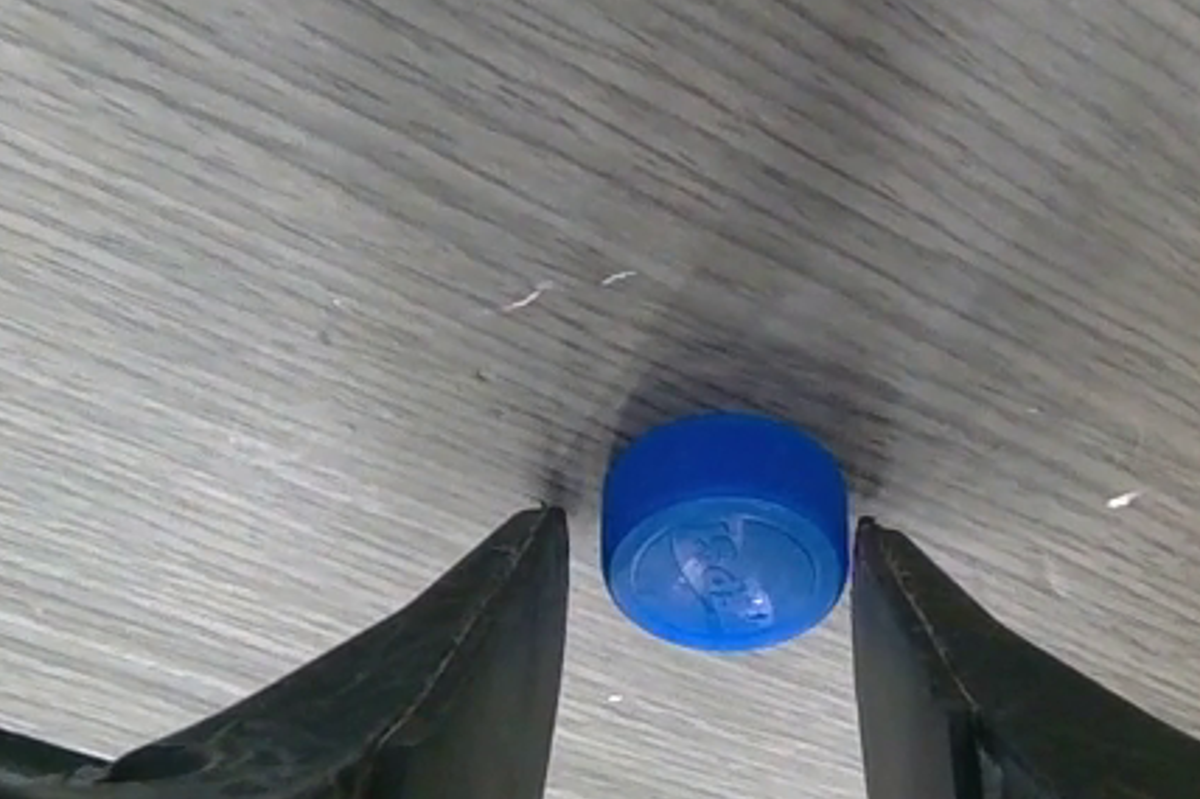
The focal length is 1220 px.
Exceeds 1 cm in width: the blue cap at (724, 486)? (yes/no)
Yes
